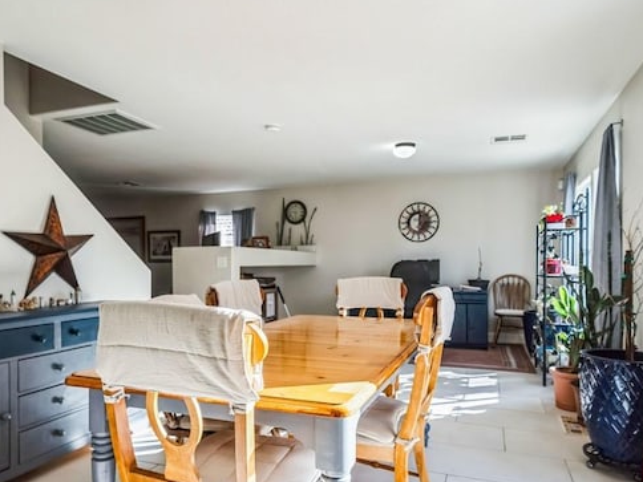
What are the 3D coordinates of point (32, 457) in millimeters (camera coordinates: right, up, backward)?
(-1475, -1106, -2236)

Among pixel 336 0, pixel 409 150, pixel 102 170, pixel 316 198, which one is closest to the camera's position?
pixel 336 0

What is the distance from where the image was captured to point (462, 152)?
5211 mm

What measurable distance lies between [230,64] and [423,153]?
9.81 feet

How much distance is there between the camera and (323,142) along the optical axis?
15.1 feet

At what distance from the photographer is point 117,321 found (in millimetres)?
1146

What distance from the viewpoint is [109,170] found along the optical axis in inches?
227

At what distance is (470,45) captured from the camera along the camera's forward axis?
102 inches

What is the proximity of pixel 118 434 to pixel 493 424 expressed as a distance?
274 centimetres

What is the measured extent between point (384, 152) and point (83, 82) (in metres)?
3.09

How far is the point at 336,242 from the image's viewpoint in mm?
7352

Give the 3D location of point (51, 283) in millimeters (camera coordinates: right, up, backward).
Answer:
(-1754, -276, -2865)

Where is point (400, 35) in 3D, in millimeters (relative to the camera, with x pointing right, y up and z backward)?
(398, 1052, -2420)

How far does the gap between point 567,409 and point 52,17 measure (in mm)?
4120

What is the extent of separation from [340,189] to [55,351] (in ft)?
17.7

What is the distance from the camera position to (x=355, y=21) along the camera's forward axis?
2.27 m

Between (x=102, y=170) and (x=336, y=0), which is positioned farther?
(x=102, y=170)

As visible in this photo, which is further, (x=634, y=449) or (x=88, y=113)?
(x=88, y=113)

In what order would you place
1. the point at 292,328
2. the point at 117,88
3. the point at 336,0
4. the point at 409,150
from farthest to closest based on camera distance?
the point at 409,150 > the point at 117,88 > the point at 292,328 > the point at 336,0

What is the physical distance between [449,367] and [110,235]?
3.62 meters

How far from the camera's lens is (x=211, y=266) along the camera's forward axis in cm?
477

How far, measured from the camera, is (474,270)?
6713 millimetres

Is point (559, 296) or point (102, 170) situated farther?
point (102, 170)
